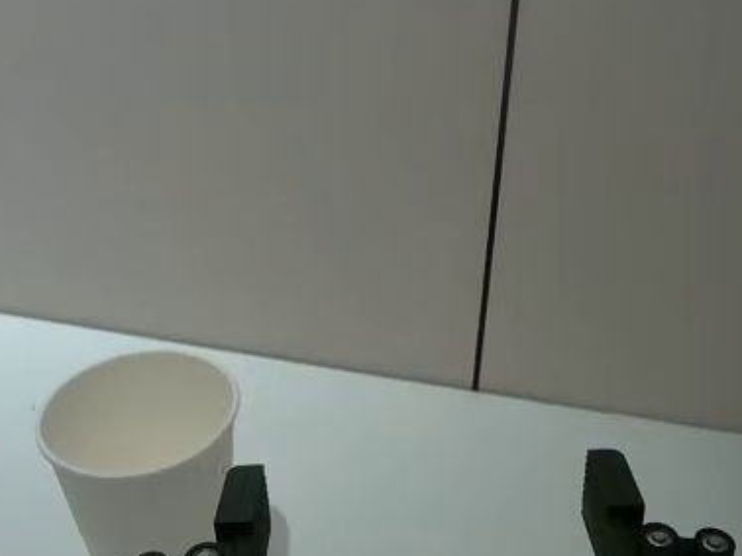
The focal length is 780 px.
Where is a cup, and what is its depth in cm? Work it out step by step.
Pixel: (134, 435)
Edges: (71, 511), (231, 436)
Size in the image = √((231 − 71)² + (511 − 436)²) = 177 px
Actual size ≈ 8.2 cm
Distance from the camera = focal length × actual size ÷ size in the image = 780 × 8.2 ÷ 177 = 36.1 cm
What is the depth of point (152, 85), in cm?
48.5
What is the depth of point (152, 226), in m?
0.538
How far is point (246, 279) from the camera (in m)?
0.546
